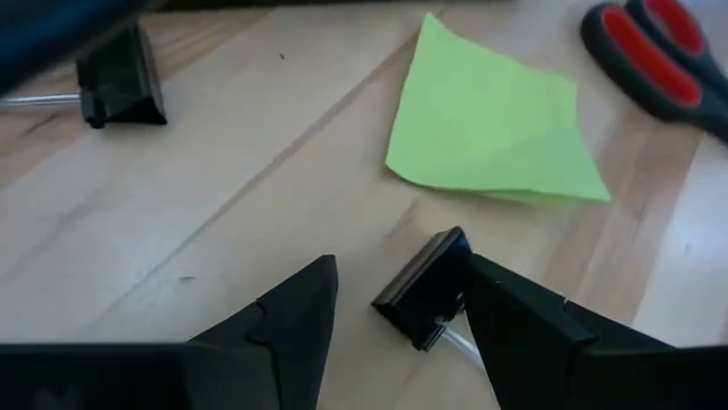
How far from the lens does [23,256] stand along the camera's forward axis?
0.090 meters

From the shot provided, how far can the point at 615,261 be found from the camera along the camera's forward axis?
134 millimetres

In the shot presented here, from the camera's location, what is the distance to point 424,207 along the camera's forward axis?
4.81 inches

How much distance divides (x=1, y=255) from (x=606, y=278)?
0.181m

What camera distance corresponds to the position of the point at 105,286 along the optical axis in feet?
0.304

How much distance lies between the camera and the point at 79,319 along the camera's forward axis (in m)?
0.089

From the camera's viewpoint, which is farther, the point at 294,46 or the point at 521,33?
the point at 521,33

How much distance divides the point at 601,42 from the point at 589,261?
105mm

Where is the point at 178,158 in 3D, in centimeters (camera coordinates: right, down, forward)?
(-5.5, -1.5, 10.7)

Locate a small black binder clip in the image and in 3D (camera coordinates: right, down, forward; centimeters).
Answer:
(423, 289), at (1.6, 2.3, 10.4)

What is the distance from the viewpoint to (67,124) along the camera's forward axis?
10.3 centimetres

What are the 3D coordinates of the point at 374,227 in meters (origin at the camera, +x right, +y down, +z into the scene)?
(0.003, 0.006, 0.116)

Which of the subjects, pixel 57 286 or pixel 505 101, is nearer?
pixel 57 286

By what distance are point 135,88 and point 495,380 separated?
121 mm

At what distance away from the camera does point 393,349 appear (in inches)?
4.13

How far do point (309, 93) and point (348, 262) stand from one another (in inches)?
2.32

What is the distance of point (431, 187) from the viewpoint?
12.5 cm
